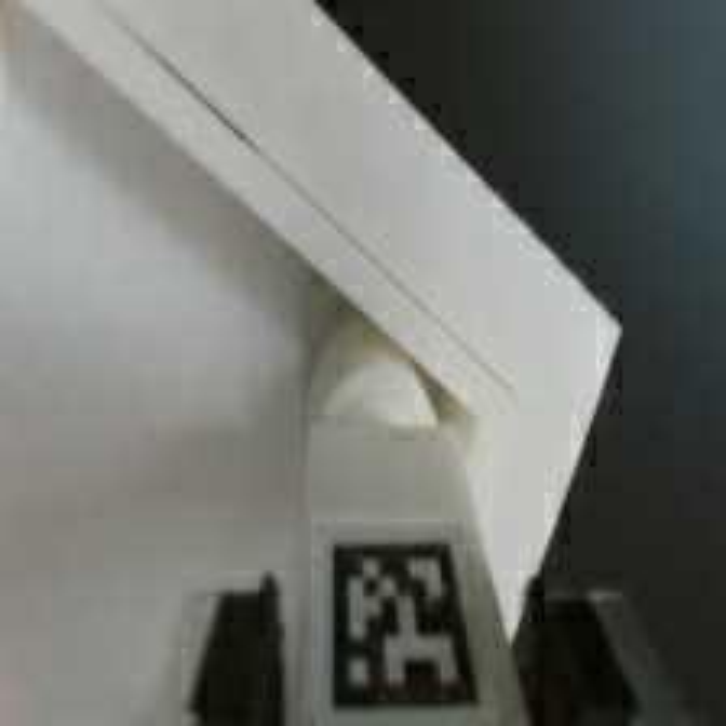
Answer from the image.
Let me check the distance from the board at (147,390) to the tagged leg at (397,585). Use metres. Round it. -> My estimate is 0.09 metres.
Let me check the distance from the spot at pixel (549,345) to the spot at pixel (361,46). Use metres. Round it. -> My estimate is 0.07 metres.
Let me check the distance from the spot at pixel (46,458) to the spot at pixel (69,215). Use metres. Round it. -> My estimate is 0.04 metres.
